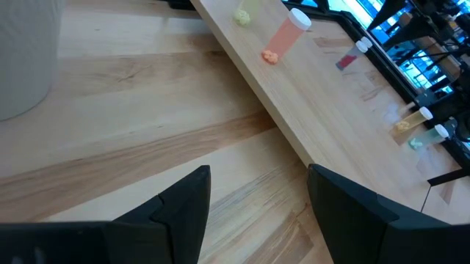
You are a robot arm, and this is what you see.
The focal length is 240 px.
Looking through the wrist camera, do I go up or down to face the white pot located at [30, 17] head-on? Answer in a sentence.
In the wrist camera frame, the gripper points at the white pot by going up.
left/right + up/down from the gripper axis to the white cap located at [299, 18]
Answer in a sentence.
In the wrist camera view, aligning the jaws with the white cap located at [299, 18] takes a move of 0.055 meters to the right and 0.085 meters up.
On which side, left or right, of the fingers is the white pot? Answer in a sentence.
Relative to the end effector, the white pot falls on the left.
What's the along-axis gap between the gripper tips and the white cap located at [299, 18]? Answer in a sentence.
The axial distance from the jaws to the white cap located at [299, 18] is 0.180 meters.
Going 0.03 meters along the direction the fingers point: short of the white pot still? Return a boolean.
true
